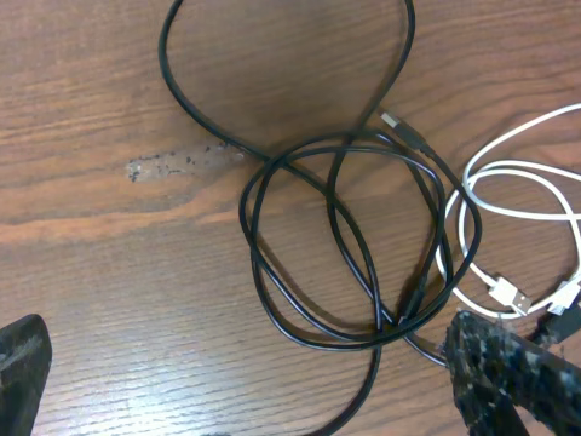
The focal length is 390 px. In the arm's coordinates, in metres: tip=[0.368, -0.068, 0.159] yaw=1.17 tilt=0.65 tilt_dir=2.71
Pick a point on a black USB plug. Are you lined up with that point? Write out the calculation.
Black USB plug: at (557, 326)
Where the gripper would land, going straight down: (236, 325)
Error right in the picture: about 0.208 m
Error up in the picture: about 0.000 m
Picture right, in the arm's axes = (cos(yaw), sin(yaw)) = (cos(1.17), sin(1.17)) = (0.390, 0.921)
Picture up, in the arm's axes = (-sin(yaw), cos(yaw)) = (-0.921, 0.390)
Move = error right * picture right + error up * picture up = 0.208 * (0.390, 0.921) + 0.000 * (-0.921, 0.390) = (0.081, 0.192) m
Target = tip + move = (0.368, -0.068) + (0.081, 0.192) = (0.449, 0.124) m
Length of the move = sqrt(0.081^2 + 0.192^2) = 0.208 m
Lined up (within 0.02 m)? 0.208 >= 0.02, so no
